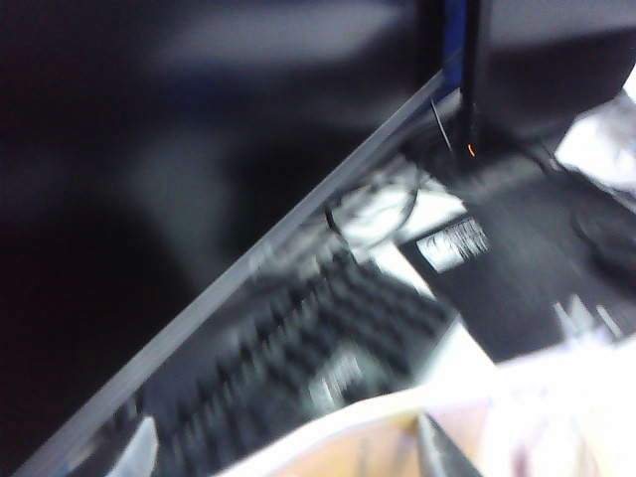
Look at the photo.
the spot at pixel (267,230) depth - 30 centimetres.
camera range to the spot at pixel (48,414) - 20 centimetres.
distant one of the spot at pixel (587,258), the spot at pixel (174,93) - The spot at pixel (587,258).
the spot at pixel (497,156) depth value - 58 centimetres.
